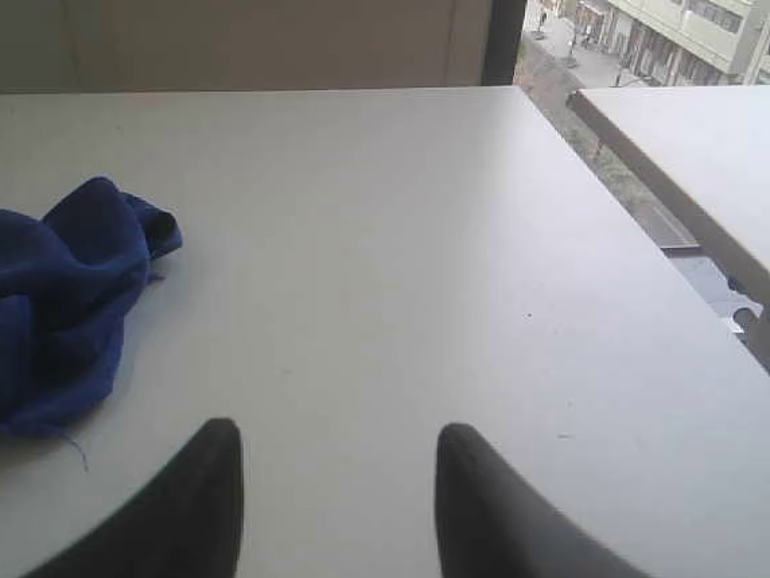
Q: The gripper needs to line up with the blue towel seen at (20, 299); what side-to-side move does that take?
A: Left 15.0 centimeters
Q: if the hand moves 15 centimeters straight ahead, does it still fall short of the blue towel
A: Yes
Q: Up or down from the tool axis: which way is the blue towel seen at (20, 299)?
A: Down
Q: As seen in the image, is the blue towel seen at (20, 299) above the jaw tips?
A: Yes
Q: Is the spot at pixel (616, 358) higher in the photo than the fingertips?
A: Yes
